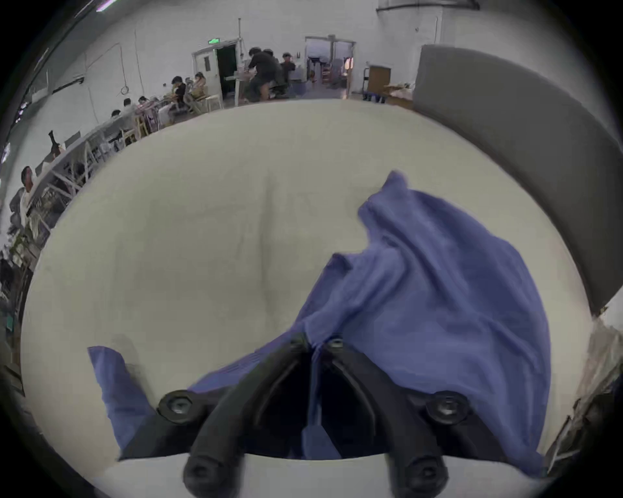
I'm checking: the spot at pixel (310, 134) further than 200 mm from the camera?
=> Yes.
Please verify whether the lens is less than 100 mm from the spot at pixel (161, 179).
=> No.
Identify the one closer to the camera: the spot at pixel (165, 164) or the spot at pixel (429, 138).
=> The spot at pixel (165, 164).
